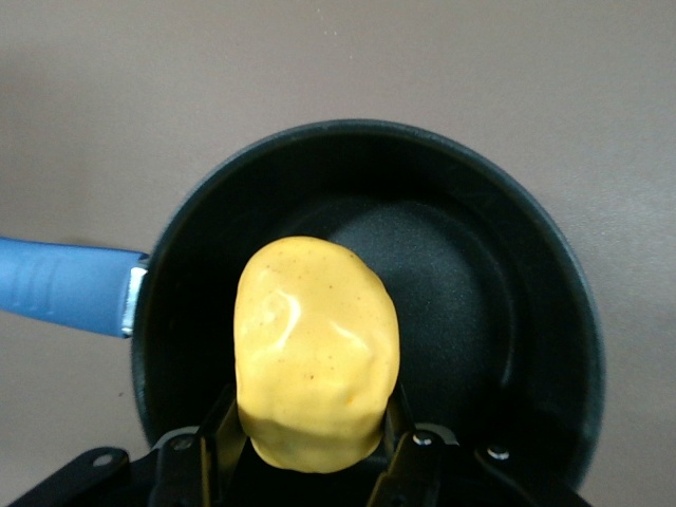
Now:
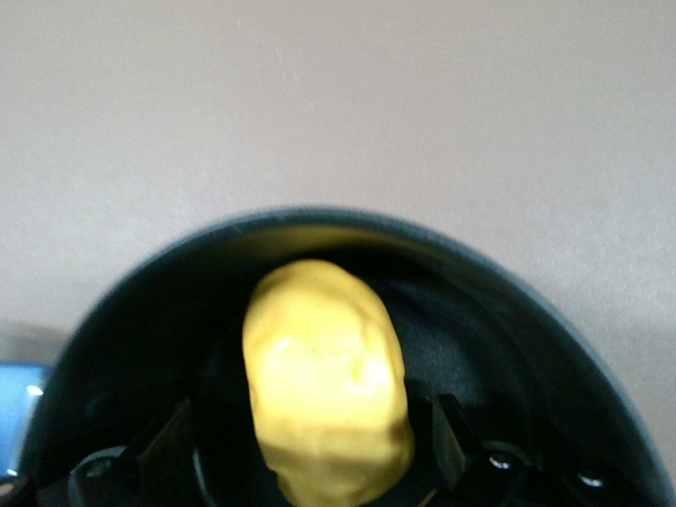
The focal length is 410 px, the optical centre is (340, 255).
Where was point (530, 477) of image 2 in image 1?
on the gripper
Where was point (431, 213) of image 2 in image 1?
hidden
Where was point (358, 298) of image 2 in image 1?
moved
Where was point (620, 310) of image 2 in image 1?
[614, 216]
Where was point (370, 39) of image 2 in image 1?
out of view
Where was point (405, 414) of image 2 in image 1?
moved
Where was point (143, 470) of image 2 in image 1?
on the gripper
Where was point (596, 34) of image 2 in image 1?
out of view
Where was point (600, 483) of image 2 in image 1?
on the gripper
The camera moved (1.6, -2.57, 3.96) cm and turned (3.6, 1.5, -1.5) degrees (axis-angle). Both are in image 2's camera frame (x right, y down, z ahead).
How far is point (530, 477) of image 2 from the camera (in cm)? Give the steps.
Match in image 1: it moves with the camera, so can't triangulate
Estimated depth ≈ 10.0 cm
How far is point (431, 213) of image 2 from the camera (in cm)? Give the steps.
Match in image 1: hidden, so can't triangulate
Estimated depth ≈ 18.6 cm
